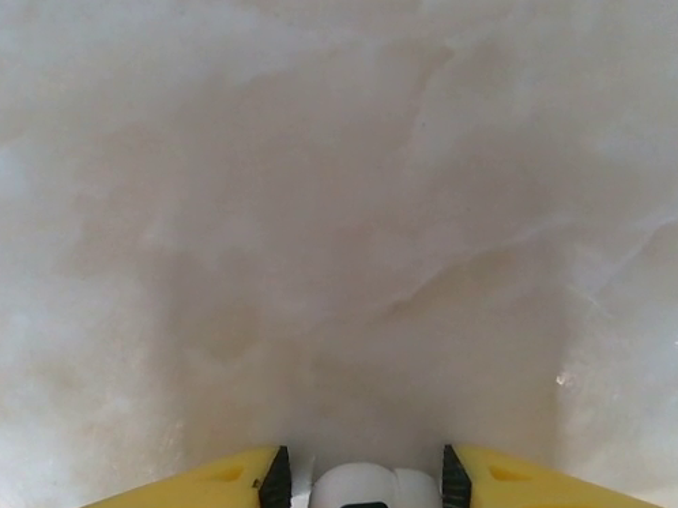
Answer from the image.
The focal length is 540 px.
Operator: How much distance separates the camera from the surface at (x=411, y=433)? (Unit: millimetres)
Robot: About 89 millimetres from the camera.
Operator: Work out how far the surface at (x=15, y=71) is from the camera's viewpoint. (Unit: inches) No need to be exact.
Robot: The camera is 3 inches from the surface at (x=15, y=71).
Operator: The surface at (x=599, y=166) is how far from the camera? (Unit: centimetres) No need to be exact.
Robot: Close to 8 centimetres.
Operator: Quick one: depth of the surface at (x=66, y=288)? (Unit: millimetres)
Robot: About 86 millimetres.
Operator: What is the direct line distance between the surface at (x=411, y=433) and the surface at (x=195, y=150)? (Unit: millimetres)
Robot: I get 57 millimetres.
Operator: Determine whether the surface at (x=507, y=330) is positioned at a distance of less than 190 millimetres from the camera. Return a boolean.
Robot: True
